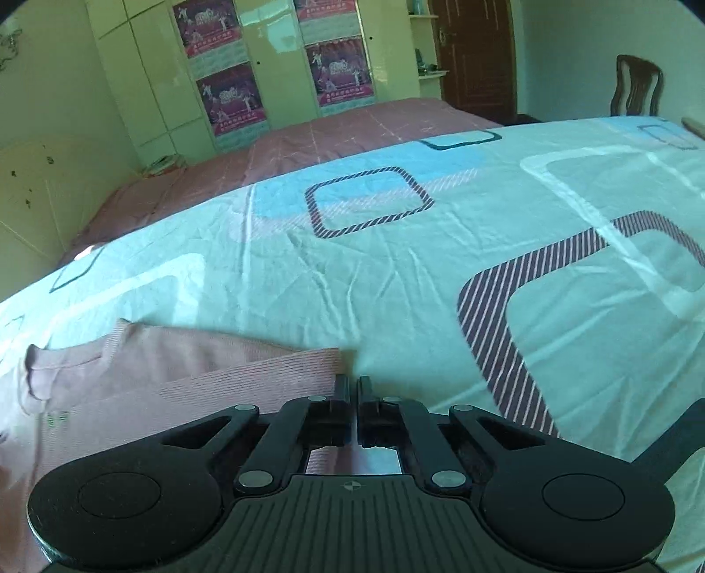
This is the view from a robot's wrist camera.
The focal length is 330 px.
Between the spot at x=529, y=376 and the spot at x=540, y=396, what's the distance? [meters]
0.013 metres.
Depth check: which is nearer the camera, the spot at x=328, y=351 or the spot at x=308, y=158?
The spot at x=328, y=351.
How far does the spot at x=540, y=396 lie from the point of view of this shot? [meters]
0.141 metres.
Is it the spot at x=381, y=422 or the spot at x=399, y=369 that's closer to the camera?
The spot at x=381, y=422.
